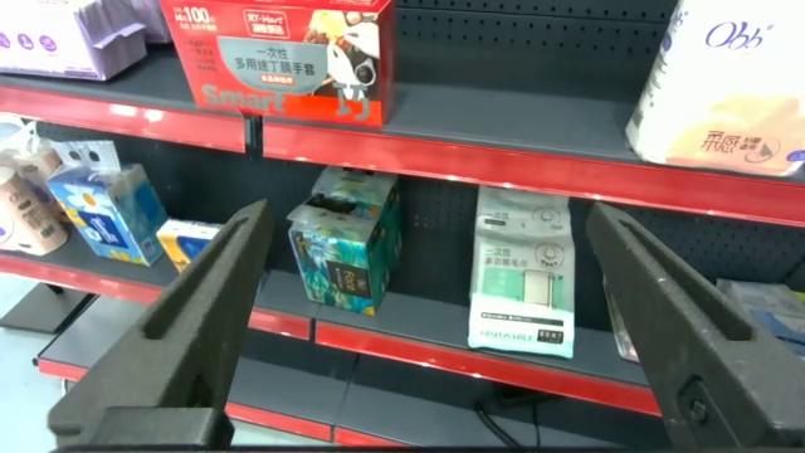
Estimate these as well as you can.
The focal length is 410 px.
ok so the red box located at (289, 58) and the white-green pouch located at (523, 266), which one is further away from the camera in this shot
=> Measured from the camera, the farther of the red box located at (289, 58) and the white-green pouch located at (523, 266) is the white-green pouch.
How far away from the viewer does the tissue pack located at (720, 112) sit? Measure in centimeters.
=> From the lens, the tissue pack located at (720, 112) is about 36.3 centimeters away.
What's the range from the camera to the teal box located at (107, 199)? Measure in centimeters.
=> From where the picture was taken, the teal box located at (107, 199) is about 67.6 centimeters away.
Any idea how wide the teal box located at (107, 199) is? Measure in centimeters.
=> The width across the teal box located at (107, 199) works out to 15.7 centimeters.
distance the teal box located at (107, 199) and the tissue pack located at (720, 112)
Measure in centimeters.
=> Measured in 3D, the distance from the teal box located at (107, 199) to the tissue pack located at (720, 112) is 83.4 centimeters.
